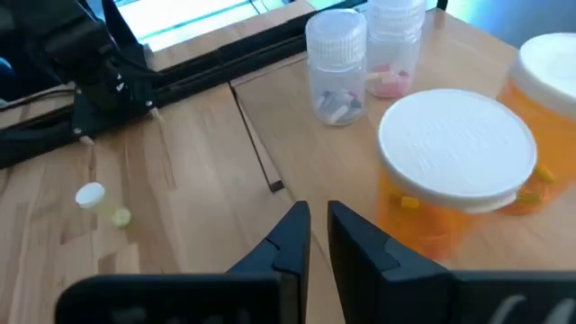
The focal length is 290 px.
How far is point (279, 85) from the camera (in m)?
0.221
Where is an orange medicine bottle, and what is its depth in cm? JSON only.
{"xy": [538, 90], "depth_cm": 9.4}
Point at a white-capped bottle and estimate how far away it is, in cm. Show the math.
Position in the image: (337, 26)
Endpoints: (309, 67), (364, 67)
Size in pixels = 364 - 309 = 55 px
Actual size ≈ 3.1 cm
Depth = focal length × actual size / size in pixels = 290 × 3.1 / 55 = 16.3 cm
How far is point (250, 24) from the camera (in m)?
0.567
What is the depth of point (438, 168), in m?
0.084
